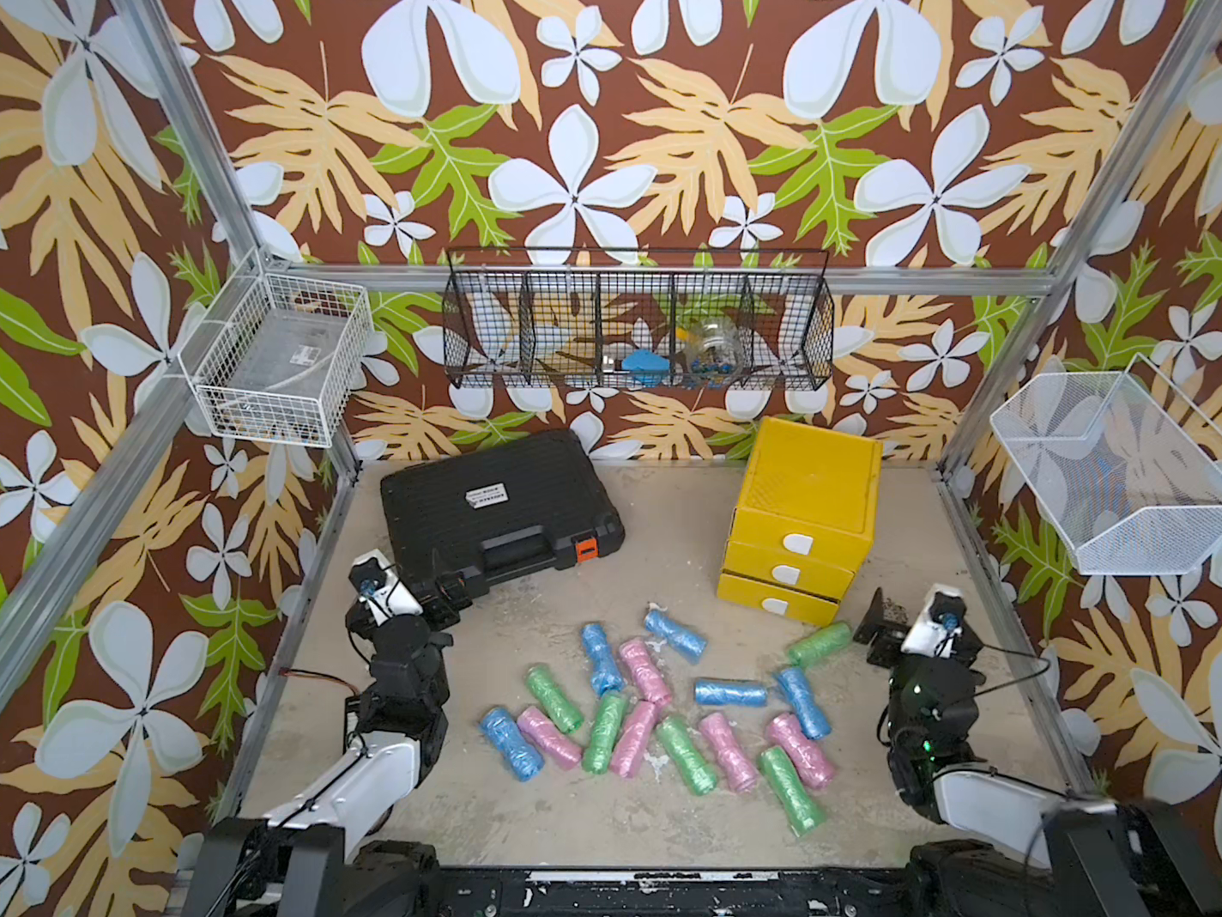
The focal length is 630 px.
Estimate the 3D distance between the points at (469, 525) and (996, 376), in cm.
94.1
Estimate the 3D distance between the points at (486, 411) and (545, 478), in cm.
18.6
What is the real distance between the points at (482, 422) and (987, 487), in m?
0.955
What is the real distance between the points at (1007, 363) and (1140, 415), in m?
0.289
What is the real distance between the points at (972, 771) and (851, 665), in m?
0.340
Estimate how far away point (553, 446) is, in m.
1.183
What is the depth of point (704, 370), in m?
0.958
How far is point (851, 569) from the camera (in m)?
0.895
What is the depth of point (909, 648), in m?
0.769
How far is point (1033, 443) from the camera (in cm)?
102.8
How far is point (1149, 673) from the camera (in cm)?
79.4
